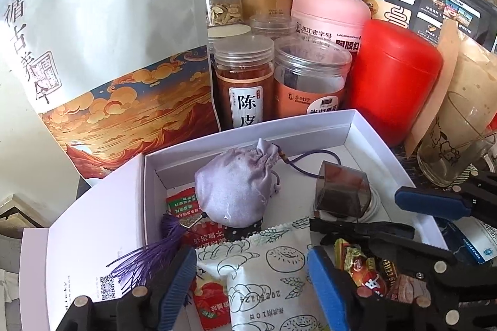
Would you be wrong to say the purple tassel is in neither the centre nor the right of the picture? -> no
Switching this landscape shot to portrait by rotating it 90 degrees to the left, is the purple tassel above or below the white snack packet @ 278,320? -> below
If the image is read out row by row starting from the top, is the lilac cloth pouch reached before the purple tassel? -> yes
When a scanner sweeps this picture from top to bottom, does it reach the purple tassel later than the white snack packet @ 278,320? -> no
